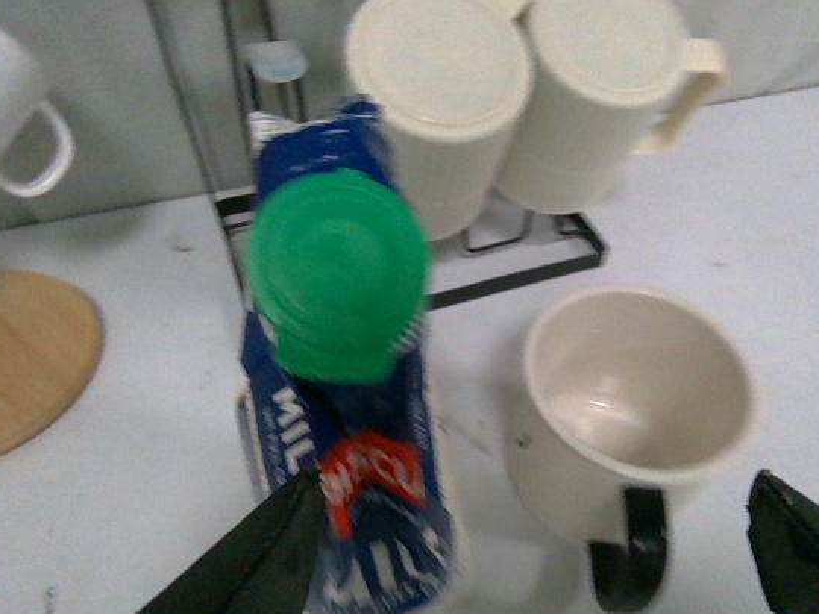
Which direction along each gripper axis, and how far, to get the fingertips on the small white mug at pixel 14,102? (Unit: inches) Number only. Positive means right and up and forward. -7.6, +1.3, +7.3
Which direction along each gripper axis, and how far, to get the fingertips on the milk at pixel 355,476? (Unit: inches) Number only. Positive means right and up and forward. -1.2, -0.6, +0.6
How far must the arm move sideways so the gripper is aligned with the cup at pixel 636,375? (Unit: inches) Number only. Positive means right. +2.9
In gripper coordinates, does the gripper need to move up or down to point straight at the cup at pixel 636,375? down
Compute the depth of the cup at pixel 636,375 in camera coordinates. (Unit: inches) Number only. 11.8
